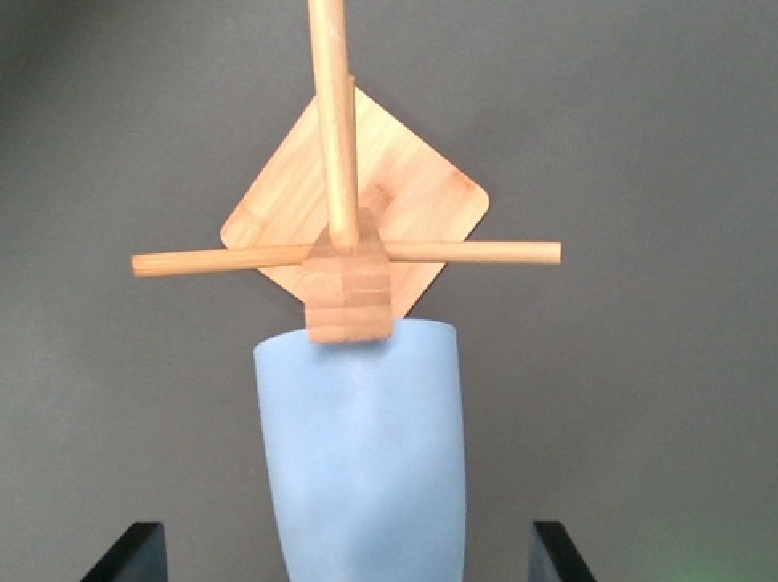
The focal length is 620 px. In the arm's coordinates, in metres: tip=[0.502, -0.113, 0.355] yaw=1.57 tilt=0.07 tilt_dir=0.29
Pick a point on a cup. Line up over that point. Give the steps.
Cup: pixel (363, 481)
Spot straight below the gripper: (339, 485)
Error right in the picture ≈ 0.008 m
Error up in the picture ≈ 0.001 m
Picture right, in the arm's axes = (cos(yaw), sin(yaw)) = (cos(1.57), sin(1.57)) = (0.001, 1.000)
Picture up, in the arm's axes = (-sin(yaw), cos(yaw)) = (-1.000, 0.001)
Move = error right * picture right + error up * picture up = 0.008 * (0.001, 1.000) + 0.001 * (-1.000, 0.001) = (-0.001, 0.008) m
Target = tip + move = (0.502, -0.113) + (-0.001, 0.008) = (0.501, -0.105) m
Distance to move = sqrt((-0.001)^2 + 0.008^2) = 0.008 m
Lined up already (within 0.02 m)? 0.008 < 0.02, so yes
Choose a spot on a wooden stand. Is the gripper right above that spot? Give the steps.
Wooden stand: pixel (403, 178)
Spot straight below the gripper: (339, 485)
Error right in the picture ≈ 0.045 m
Error up in the picture ≈ 0.113 m
Picture right, in the arm's axes = (cos(yaw), sin(yaw)) = (cos(1.57), sin(1.57)) = (0.001, 1.000)
Picture up, in the arm's axes = (-sin(yaw), cos(yaw)) = (-1.000, 0.001)
Move = error right * picture right + error up * picture up = 0.045 * (0.001, 1.000) + 0.113 * (-1.000, 0.001) = (-0.113, 0.045) m
Target = tip + move = (0.502, -0.113) + (-0.113, 0.045) = (0.389, -0.068) m
Distance to move = sqrt((-0.113)^2 + 0.045^2) = 0.122 m
Lined up (within 0.02 m)? 0.122 >= 0.02, so no
